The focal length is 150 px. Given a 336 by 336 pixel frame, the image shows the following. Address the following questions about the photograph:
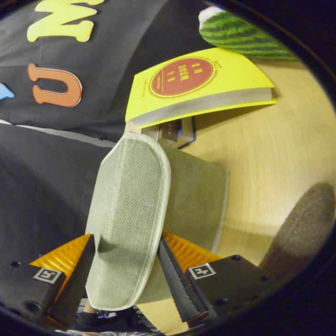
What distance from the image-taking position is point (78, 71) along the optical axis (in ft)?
1.368

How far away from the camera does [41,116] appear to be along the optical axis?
72.8 centimetres

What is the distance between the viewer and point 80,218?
932 millimetres

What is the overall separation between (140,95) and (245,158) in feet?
0.792

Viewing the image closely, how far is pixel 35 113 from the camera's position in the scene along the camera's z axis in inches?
26.81

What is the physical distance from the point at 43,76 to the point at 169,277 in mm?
884

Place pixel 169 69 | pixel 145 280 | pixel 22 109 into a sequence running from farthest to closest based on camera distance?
pixel 22 109 > pixel 169 69 > pixel 145 280

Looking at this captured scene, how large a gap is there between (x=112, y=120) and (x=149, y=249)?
2.687 ft

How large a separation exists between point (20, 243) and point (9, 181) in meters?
0.600

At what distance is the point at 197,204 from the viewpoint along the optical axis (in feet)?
0.579

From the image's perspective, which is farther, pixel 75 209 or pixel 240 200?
pixel 75 209

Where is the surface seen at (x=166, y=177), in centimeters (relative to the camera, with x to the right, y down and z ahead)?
(-0.1, 0.9, 12.7)

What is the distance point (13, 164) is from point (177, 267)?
135.0 centimetres

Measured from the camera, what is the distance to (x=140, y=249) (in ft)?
0.348

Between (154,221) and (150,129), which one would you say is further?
(150,129)

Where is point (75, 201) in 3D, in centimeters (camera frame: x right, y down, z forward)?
(-65.5, 29.1, 92.0)

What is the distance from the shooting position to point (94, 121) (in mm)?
793

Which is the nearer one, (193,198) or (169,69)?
(193,198)

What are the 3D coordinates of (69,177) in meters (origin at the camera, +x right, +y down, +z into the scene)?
(-0.694, 0.076, 0.909)

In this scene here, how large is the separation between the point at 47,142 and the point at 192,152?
3.569 ft

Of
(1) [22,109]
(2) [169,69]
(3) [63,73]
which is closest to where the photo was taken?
(2) [169,69]

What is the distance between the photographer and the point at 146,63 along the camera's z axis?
40.3 centimetres

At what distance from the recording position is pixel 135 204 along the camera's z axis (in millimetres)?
115
